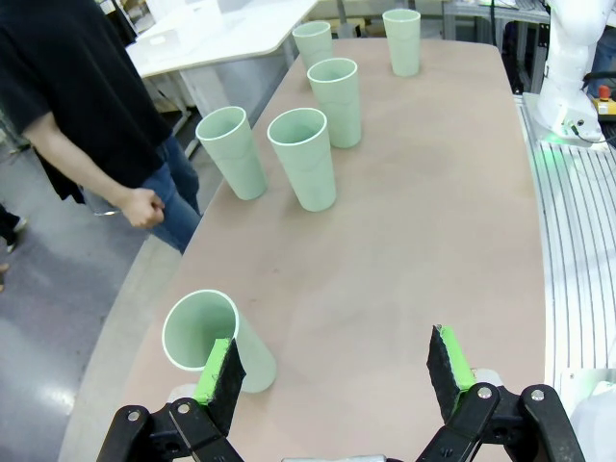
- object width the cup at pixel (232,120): 3.0 inches.
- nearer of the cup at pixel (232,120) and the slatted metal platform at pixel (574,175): The cup.
